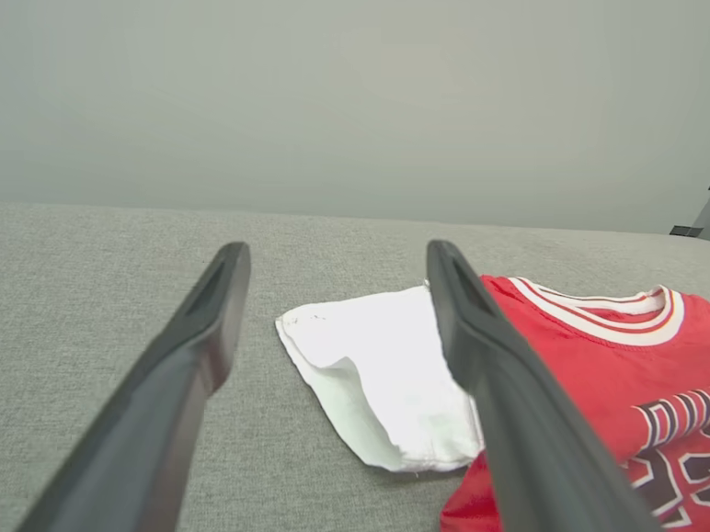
1. Find any garment and give the pixel.
653,388
2. Could you work out the distance between the surface at 230,124 and the surface at 604,186? Say it as you would aloud.
sixty centimetres
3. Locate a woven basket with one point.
no woven basket visible
4. closer one? the surface at 695,283 / the surface at 658,226
the surface at 695,283
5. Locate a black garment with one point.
not visible
